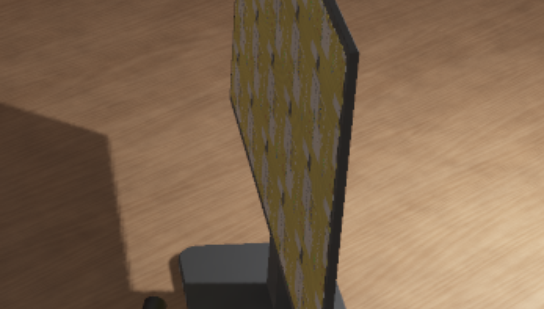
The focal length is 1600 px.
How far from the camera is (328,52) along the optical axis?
1.36 meters

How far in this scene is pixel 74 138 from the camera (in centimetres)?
202.8

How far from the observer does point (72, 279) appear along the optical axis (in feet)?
5.79

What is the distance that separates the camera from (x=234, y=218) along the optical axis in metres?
1.89
